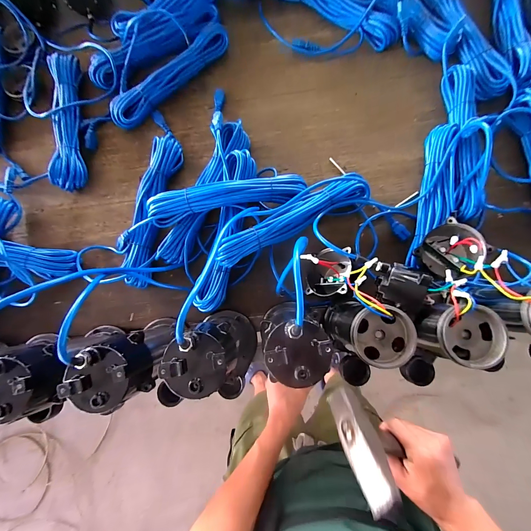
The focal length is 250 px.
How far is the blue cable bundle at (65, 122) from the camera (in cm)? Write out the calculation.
Opposite edges: (67, 54), (68, 191)
Actual size ≈ 33.1 cm
Size in pixels = √((68 - 67)² + (191 - 54)²) = 137 px
Distance from the camera = focal length × actual size / size in pixels = 250 × 33.1 / 137 = 60.4 cm
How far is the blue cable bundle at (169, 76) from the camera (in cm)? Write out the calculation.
Opposite edges: (113, 121), (227, 33)
Actual size ≈ 35.7 cm
Size in pixels = √((227 - 113)² + (121 - 33)²) = 144 px
Distance from the camera = focal length × actual size / size in pixels = 250 × 35.7 / 144 = 62.0 cm
